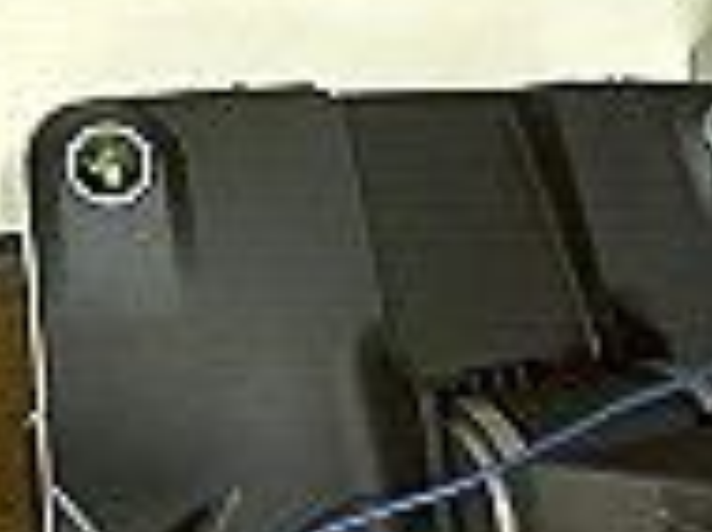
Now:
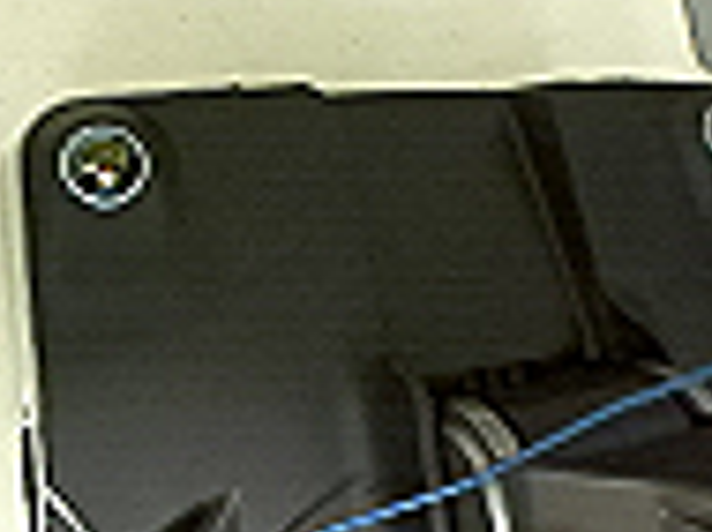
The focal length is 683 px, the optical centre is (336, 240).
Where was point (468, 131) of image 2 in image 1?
[471, 130]
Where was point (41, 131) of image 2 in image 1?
[48, 130]
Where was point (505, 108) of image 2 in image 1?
[508, 107]
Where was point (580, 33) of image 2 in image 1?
[582, 33]
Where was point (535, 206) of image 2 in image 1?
[539, 205]
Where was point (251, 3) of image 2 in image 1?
[253, 3]
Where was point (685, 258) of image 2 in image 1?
[688, 257]
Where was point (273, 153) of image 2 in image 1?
[278, 153]
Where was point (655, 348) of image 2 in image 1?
[659, 347]
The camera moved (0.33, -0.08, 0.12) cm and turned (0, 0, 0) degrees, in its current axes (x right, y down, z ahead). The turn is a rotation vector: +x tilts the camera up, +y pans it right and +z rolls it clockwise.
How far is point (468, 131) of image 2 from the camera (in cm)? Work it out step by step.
Same point in image 1: (471, 130)
Lens distortion: small
Corrected for the turn = (471, 130) rotated by (0, 0, 0) degrees = (471, 130)
Parallax in x = 471 - 468 = 3 px, too small to triangulate
Depth by eye ≈ 59.0 cm
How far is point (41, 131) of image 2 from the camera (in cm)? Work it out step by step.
Same point in image 1: (48, 130)
Lens distortion: small
Corrected for the turn = (48, 130) rotated by (0, 0, 0) degrees = (48, 130)
Parallax in x = 48 - 41 = 7 px, too small to triangulate
Depth by eye ≈ 43.9 cm
